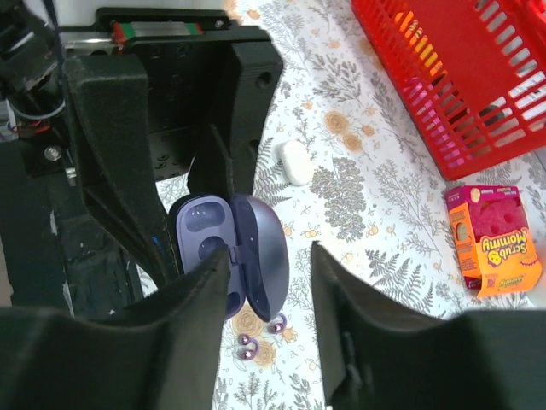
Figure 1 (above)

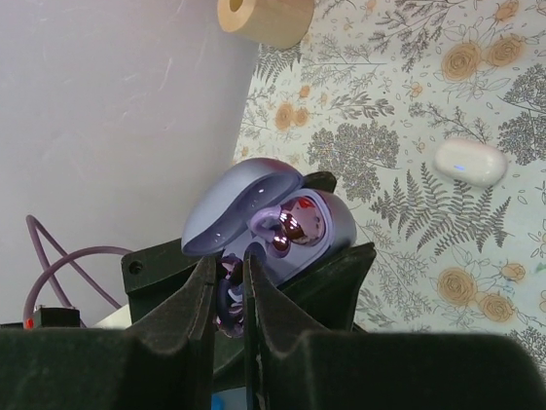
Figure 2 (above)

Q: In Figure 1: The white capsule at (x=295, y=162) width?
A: 3.8 cm
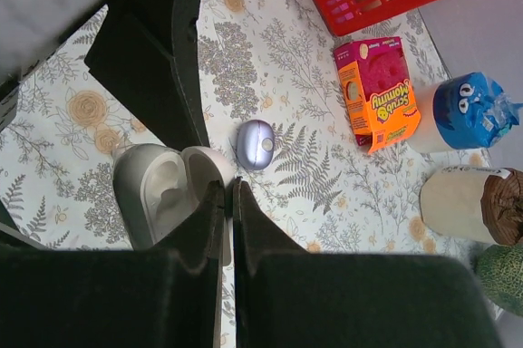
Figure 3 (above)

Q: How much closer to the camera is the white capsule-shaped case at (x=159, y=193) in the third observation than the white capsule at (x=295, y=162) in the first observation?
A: 32.7 cm
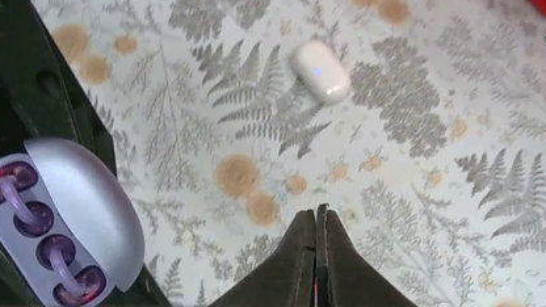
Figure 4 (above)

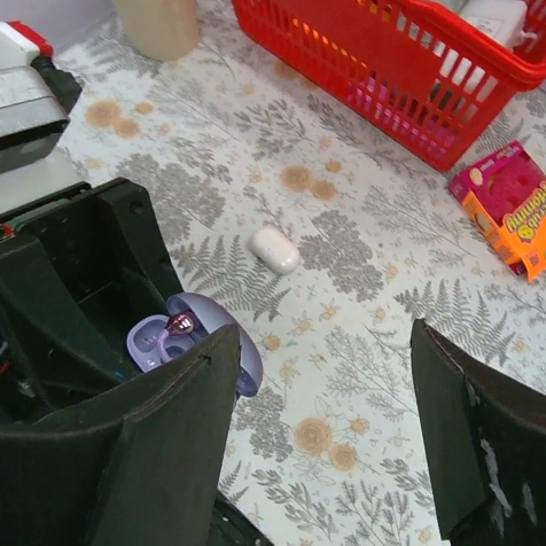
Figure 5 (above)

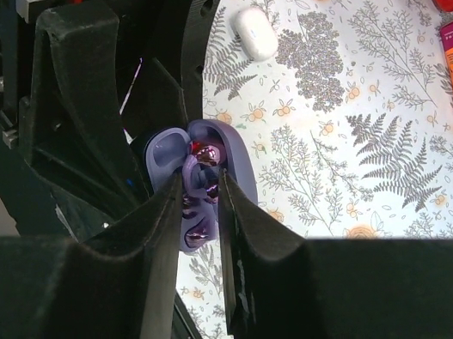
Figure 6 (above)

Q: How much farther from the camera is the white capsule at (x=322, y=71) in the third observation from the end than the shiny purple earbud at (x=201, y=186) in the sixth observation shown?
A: 34.3 cm
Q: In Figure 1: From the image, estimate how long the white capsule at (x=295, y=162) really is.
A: 6.6 cm
